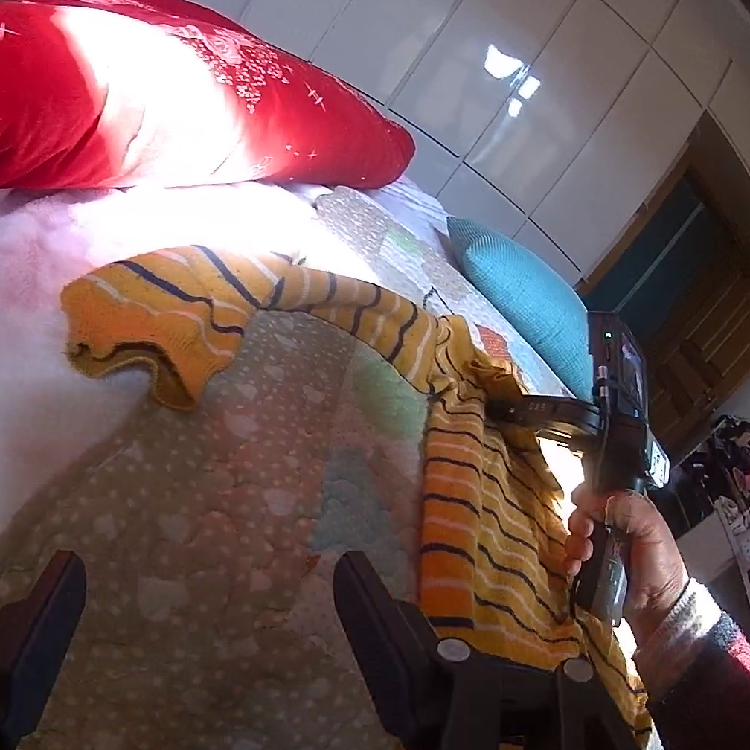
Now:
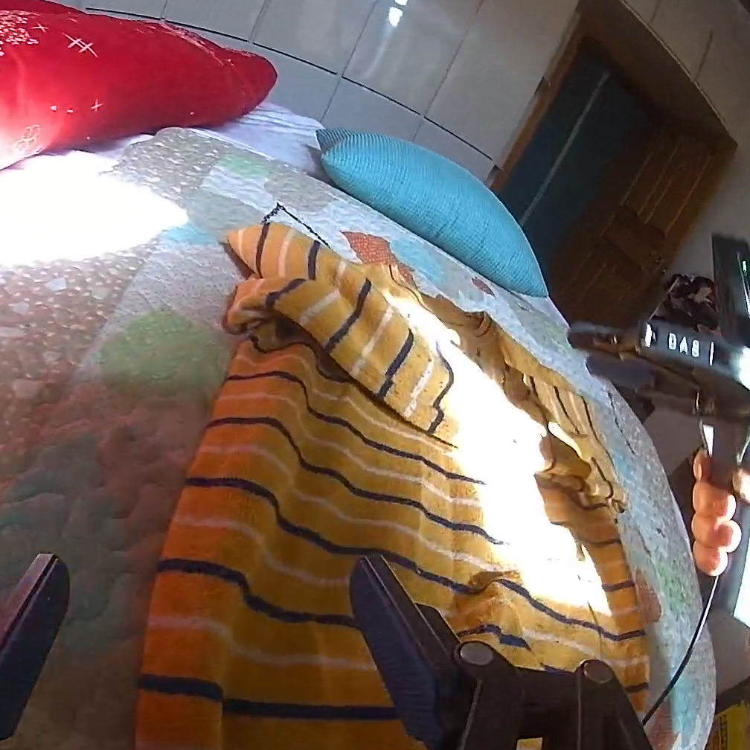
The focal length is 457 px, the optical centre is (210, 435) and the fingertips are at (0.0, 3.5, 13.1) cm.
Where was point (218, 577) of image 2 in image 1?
[465, 558]
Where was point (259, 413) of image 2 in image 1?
[465, 459]
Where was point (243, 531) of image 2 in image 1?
[473, 535]
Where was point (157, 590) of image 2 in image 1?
[426, 562]
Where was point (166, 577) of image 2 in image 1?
[433, 554]
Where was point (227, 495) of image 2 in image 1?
[460, 510]
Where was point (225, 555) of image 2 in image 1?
[466, 546]
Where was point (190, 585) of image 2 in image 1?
[453, 560]
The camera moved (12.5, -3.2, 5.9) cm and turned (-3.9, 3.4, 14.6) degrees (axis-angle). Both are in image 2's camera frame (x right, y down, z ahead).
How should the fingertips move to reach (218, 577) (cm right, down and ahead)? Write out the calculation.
In image 1: (465, 558)
Lens distortion: too large to triangulate
Estimated depth ≈ 15.1 cm
Right of the camera = (x - centre x) × depth / focal length = (218 - 210) × 15.1 / 457 = 0.3 cm
Down from the camera = (y - centre y) × depth / focal length = (577 - 435) × 15.1 / 457 = 4.7 cm
Offset = (right, down, depth) - fingertips = (0.3, 4.7, 15.1) - (0.0, 3.5, 13.1) = (0.3, 1.2, 2.0) cm
Between the fingers? no
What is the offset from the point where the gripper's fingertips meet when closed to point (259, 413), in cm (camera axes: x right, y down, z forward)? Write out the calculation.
In image 1: (465, 459)
Lens distortion: too large to triangulate
Estimated depth ≈ 21.8 cm
Right of the camera = (x - centre x) × depth / focal length = (259 - 210) × 21.8 / 457 = 2.3 cm
Down from the camera = (y - centre y) × depth / focal length = (413 - 435) × 21.8 / 457 = -1.0 cm
Offset = (right, down, depth) - fingertips = (2.3, -1.0, 21.8) - (0.0, 3.5, 13.1) = (2.3, -4.5, 8.7) cm
Between the fingers? no
